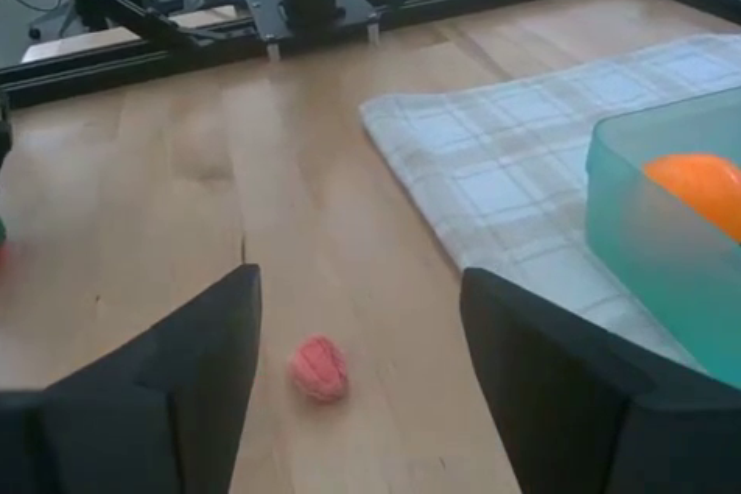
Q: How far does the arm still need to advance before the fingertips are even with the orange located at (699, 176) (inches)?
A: 5.0 inches
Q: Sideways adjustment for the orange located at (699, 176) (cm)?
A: right 16.6 centimetres
